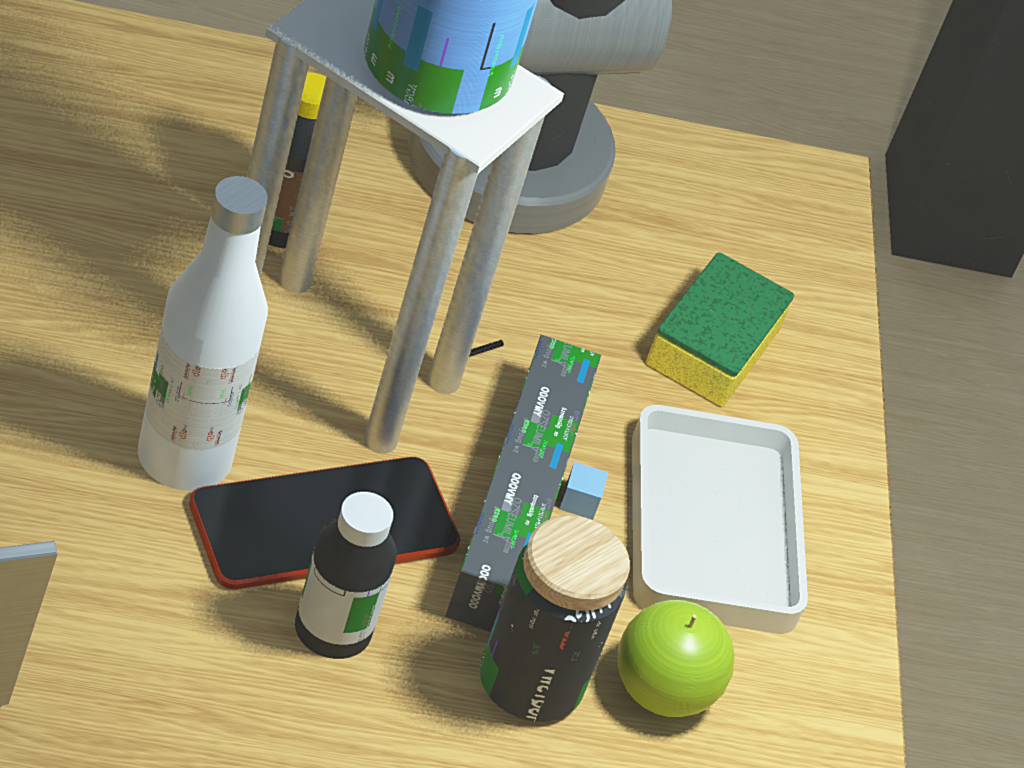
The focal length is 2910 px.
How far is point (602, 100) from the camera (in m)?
3.392
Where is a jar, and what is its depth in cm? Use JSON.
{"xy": [555, 618], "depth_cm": 166.4}
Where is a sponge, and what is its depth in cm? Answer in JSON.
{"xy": [719, 328], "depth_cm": 194.6}
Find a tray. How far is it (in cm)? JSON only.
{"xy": [718, 517], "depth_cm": 188.1}
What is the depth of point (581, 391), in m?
1.866
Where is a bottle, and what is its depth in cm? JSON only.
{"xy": [347, 578], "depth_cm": 168.5}
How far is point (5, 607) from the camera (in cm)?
154.3
